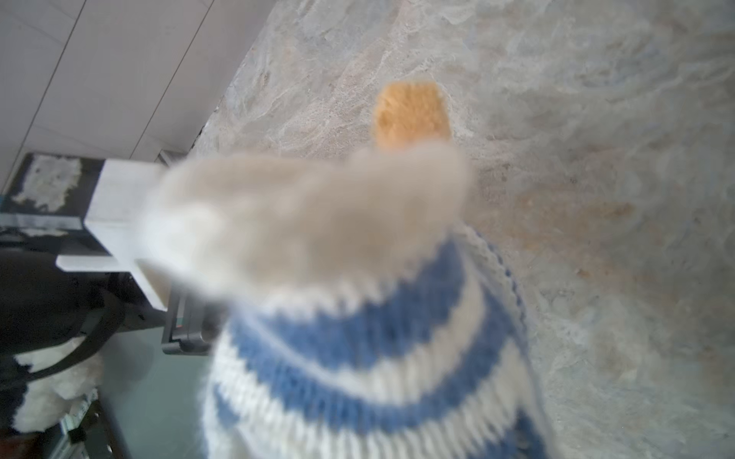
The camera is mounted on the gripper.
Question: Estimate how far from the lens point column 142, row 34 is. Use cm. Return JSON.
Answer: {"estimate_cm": 41.2}

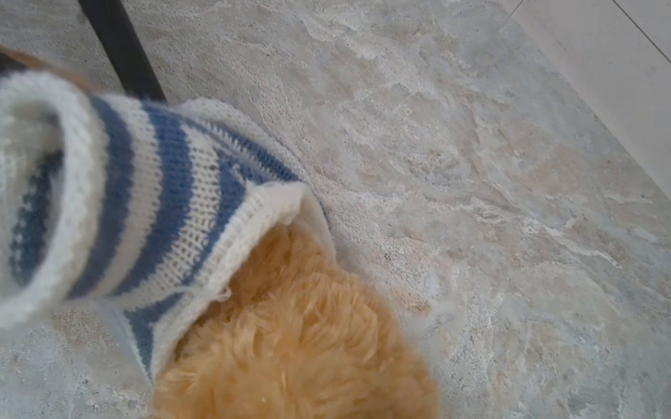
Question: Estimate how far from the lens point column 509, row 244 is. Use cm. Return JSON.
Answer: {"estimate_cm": 37.1}

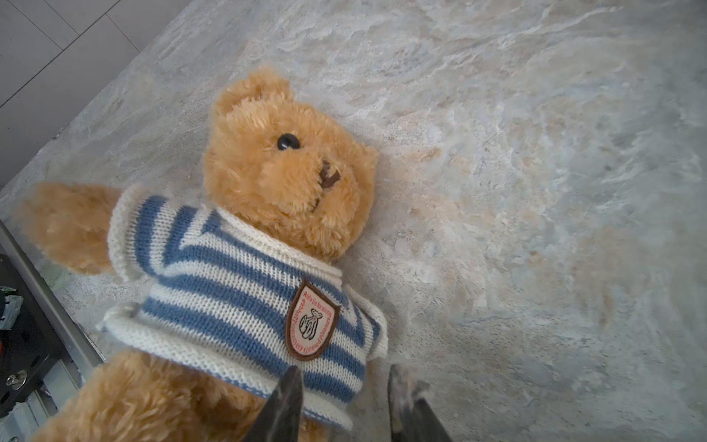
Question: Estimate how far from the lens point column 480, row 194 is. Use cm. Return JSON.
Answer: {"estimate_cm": 21.6}

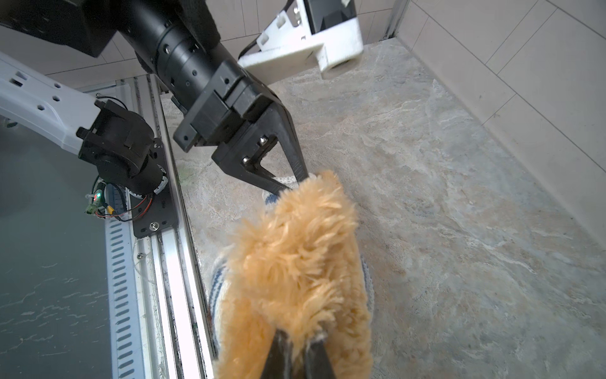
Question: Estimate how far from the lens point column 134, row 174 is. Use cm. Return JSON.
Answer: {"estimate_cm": 33.6}

